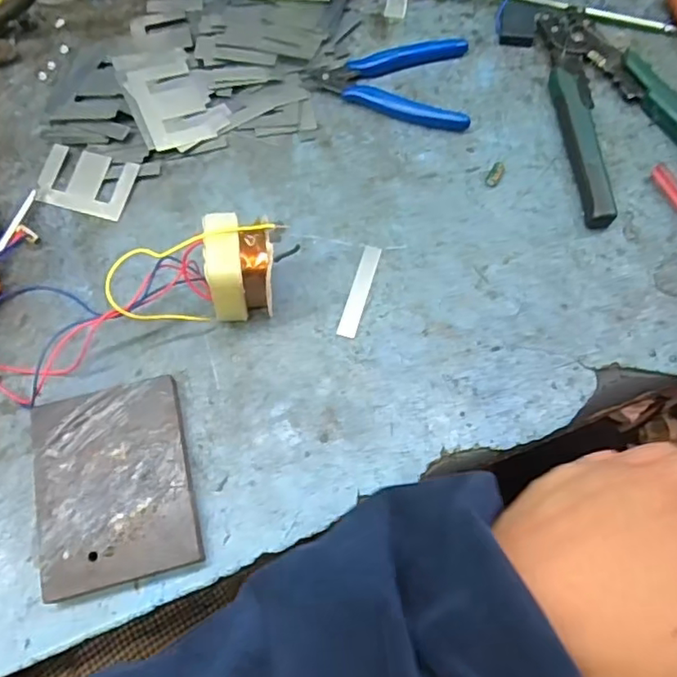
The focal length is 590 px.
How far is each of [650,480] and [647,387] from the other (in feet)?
0.478

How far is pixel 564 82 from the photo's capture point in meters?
0.420

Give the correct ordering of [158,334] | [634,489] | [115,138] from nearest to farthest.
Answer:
[634,489], [158,334], [115,138]

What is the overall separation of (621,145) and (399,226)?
6.76 inches

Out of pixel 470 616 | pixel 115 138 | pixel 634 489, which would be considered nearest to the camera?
pixel 470 616

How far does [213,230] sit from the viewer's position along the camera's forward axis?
0.326 metres

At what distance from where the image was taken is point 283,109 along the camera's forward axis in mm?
436

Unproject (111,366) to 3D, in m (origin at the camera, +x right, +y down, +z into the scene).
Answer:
(-0.138, 0.017, 0.362)

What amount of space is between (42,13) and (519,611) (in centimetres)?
53.9

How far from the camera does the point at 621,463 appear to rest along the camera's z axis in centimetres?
25.4

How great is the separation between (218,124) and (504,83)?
0.699ft

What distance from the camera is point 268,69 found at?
447mm

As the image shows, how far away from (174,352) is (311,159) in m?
0.167

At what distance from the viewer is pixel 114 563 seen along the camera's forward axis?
11.99 inches

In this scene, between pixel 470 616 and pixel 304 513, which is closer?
pixel 470 616

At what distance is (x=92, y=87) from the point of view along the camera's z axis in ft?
1.392

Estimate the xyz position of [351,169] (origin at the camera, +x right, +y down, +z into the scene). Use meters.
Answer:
(0.009, -0.118, 0.414)

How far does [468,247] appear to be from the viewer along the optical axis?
0.389m

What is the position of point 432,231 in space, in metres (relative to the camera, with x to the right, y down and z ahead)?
(0.062, -0.071, 0.394)

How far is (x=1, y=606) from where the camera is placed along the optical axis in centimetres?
31.1

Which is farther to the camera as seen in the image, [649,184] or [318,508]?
[649,184]

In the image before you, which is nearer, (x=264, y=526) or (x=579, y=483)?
(x=579, y=483)

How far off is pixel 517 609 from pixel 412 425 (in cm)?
15.2
